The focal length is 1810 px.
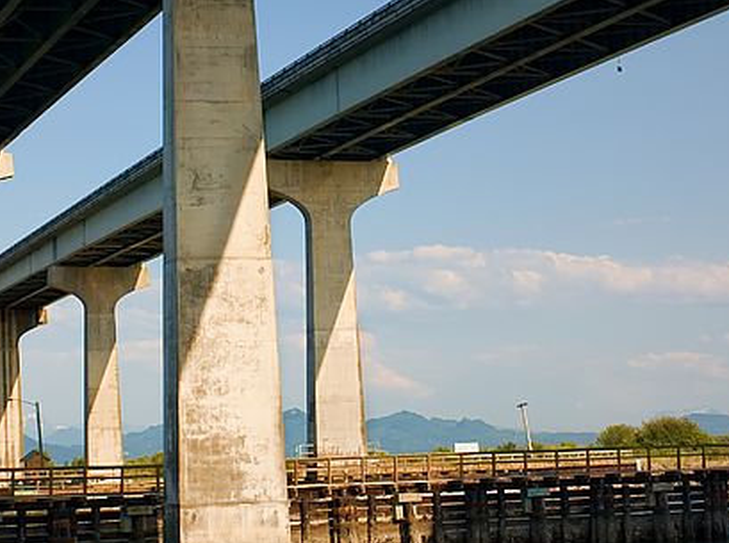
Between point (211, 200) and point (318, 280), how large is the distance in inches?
1478

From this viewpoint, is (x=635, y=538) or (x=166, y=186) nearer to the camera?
(x=166, y=186)

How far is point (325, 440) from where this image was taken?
250 feet

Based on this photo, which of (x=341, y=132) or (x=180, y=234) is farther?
(x=341, y=132)

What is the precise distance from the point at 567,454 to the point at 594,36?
14.6 metres

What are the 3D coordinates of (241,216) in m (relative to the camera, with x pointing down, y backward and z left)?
(-1.23, -40.24, 2.73)

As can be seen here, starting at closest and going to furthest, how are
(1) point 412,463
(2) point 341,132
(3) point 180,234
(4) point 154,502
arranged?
1. (3) point 180,234
2. (4) point 154,502
3. (1) point 412,463
4. (2) point 341,132

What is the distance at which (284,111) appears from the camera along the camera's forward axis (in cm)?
7570

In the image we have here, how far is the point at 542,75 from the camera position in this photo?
6843 centimetres

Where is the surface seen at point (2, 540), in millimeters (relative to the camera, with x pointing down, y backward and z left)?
(7047, -47068, 9444)

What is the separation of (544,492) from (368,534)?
716 cm

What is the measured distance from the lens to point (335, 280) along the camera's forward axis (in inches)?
3064

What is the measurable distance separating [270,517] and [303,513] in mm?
9831

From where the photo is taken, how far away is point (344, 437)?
7626cm

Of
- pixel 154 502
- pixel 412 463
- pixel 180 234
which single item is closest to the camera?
pixel 180 234

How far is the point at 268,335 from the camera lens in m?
40.4

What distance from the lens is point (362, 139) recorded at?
252ft

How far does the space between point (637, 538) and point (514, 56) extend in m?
17.9

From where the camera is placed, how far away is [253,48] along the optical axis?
4089 centimetres

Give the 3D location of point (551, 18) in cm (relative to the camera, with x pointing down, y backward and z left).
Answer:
(-817, -5905, -601)

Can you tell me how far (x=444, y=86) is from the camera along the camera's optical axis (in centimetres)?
6867

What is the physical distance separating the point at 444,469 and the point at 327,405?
656 inches

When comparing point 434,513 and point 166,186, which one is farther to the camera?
point 434,513
